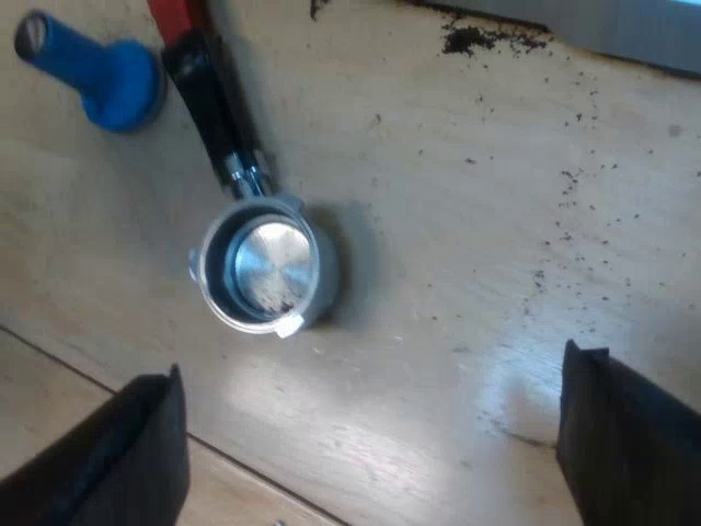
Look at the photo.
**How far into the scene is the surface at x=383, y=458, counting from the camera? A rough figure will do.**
Roughly 31 centimeters from the viewpoint.

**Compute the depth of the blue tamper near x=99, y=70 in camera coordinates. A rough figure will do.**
Maybe 36 centimeters.

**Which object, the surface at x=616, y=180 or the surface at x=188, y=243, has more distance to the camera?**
The farther one is the surface at x=188, y=243.

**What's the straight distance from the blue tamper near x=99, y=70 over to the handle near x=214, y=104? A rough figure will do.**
7 centimeters

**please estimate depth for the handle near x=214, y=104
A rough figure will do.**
Approximately 33 centimeters.

